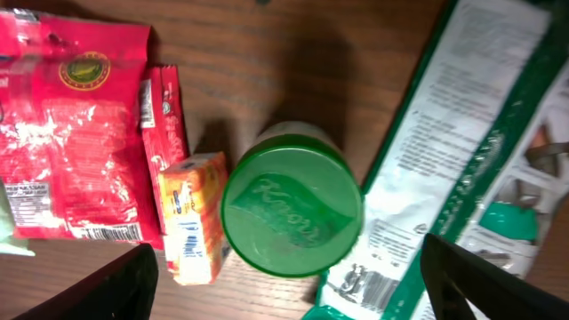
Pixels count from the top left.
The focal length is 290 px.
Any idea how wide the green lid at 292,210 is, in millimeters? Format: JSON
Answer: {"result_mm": 65}
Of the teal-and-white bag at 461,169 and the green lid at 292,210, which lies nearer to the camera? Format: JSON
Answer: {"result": "green lid"}
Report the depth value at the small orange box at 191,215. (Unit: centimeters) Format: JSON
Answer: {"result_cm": 16.8}
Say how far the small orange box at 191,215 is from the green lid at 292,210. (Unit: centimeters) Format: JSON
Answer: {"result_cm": 7.0}
